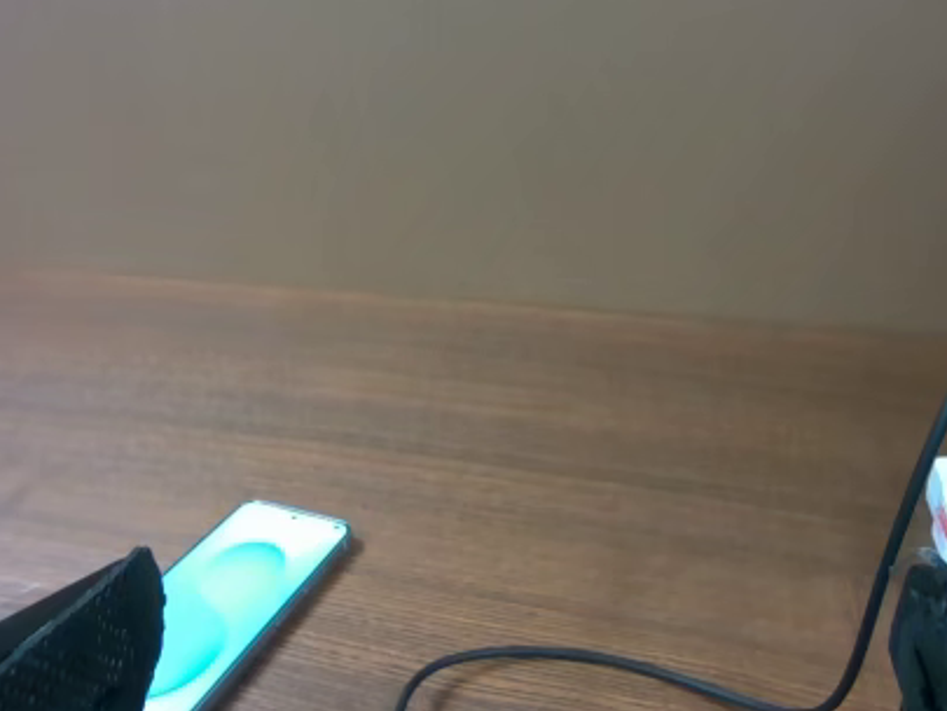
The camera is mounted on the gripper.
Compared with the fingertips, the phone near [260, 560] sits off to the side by 13.1 cm to the left.
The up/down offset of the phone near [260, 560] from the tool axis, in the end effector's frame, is 18.3 cm down.
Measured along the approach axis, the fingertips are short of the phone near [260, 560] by 20.9 cm.
